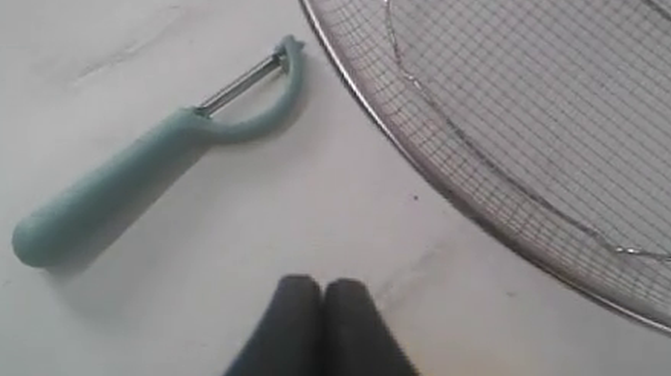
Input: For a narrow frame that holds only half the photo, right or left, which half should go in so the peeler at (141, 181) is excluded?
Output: Right
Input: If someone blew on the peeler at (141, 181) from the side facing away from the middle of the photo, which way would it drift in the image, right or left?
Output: Right
